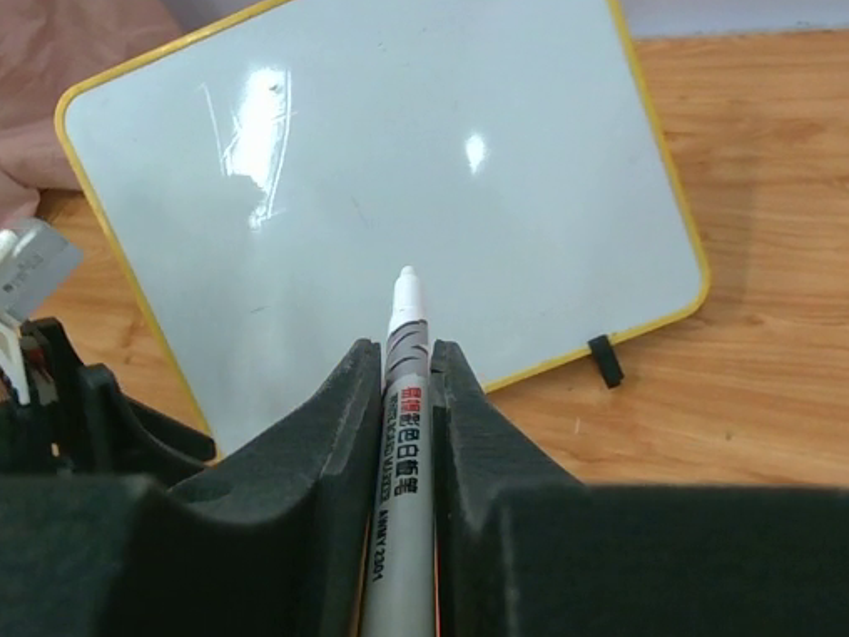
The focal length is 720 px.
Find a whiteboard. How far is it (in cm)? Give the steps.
Pixel: (401, 119)
Endpoints: (143, 300), (641, 86)
Size in the image = √((641 − 143)² + (300 − 86)²) = 542 px
True size ≈ 34.0 cm
Depth = focal length × true size ÷ size in the image = 720 × 34.0 ÷ 542 = 45.2 cm
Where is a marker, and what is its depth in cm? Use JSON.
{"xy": [398, 619], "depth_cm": 8.7}
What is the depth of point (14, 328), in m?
0.292
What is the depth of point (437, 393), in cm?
11.8
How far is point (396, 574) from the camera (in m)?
0.093
